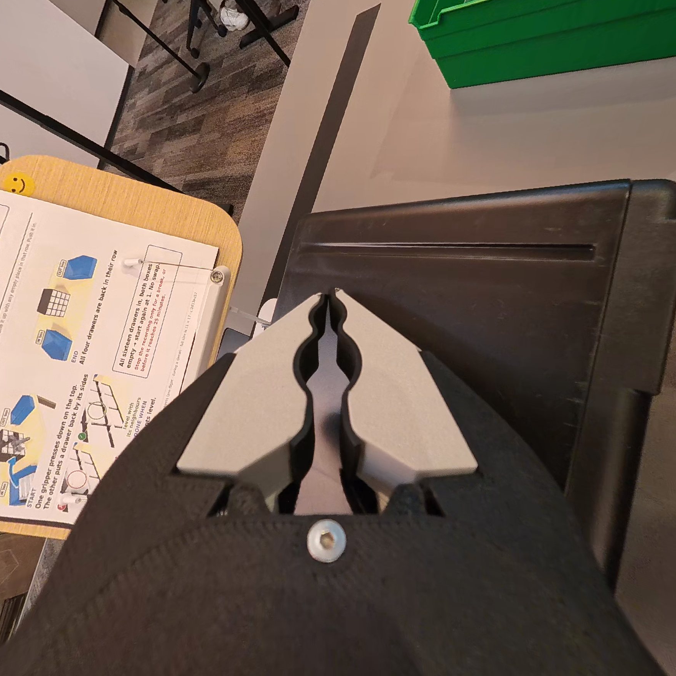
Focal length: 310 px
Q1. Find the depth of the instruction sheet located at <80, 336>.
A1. ~282 mm

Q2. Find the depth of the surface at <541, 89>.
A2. ~322 mm

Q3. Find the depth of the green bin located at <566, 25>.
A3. ~265 mm

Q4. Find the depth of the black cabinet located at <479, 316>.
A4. ~117 mm

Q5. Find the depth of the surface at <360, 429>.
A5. ~73 mm

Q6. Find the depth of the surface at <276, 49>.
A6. ~1421 mm

